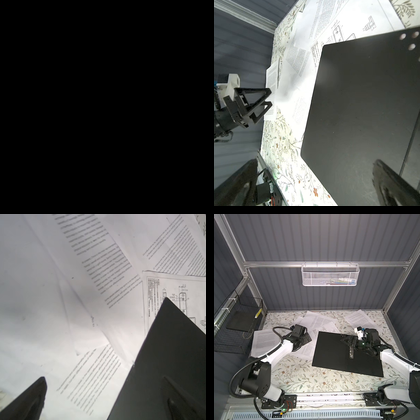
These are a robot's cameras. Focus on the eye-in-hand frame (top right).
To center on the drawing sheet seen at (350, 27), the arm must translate right.
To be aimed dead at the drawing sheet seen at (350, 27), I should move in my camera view up.
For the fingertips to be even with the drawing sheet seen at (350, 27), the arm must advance 0.227 m.
